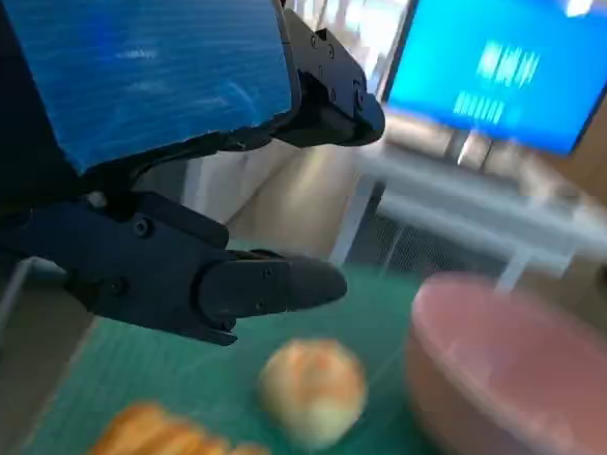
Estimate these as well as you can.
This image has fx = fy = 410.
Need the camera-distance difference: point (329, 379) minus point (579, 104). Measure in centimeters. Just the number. -69.3
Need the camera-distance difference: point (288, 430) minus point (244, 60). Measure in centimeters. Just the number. 22.1
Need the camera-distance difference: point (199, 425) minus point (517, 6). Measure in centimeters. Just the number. -61.4
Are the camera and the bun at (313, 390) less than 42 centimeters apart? yes
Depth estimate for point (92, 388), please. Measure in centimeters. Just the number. 27.4
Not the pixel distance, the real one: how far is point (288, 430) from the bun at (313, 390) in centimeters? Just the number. 3.5
